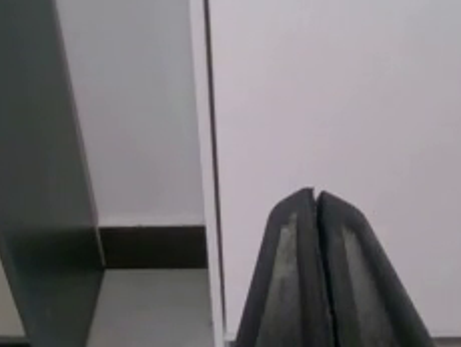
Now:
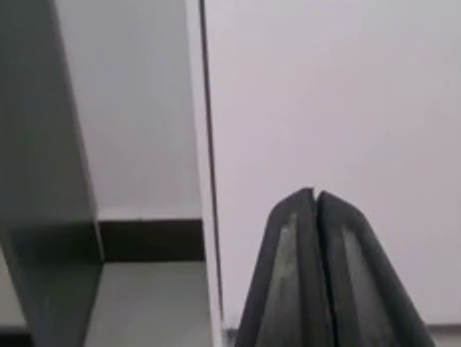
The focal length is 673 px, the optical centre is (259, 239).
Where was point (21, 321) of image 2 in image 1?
[19, 330]
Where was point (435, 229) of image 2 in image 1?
[444, 241]
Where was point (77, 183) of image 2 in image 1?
[77, 189]
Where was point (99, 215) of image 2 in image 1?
[100, 222]
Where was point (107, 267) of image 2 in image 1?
[108, 274]
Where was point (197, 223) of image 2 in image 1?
[200, 230]
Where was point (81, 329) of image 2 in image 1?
[81, 338]
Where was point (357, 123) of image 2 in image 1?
[365, 133]
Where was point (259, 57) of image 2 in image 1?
[265, 65]
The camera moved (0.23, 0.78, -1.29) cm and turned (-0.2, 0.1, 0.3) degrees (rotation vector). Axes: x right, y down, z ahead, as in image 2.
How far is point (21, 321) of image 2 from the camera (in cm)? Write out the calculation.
Match in image 1: (19, 330)
Lens distortion: small
With the camera's turn undone = (19, 330) rotated by (0.2, -0.1, -0.3) degrees = (18, 329)
Disparity in y = 329 − 321 = 8 px, too small to triangulate
Depth by eye ≈ 65.4 cm
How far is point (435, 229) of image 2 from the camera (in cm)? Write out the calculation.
Match in image 1: (444, 241)
Lens distortion: small
With the camera's turn undone = (444, 241) rotated by (0.2, -0.1, -0.3) degrees = (443, 238)
Disparity in y = 238 − 229 = 9 px, too small to triangulate
Depth by eye ≈ 59.4 cm
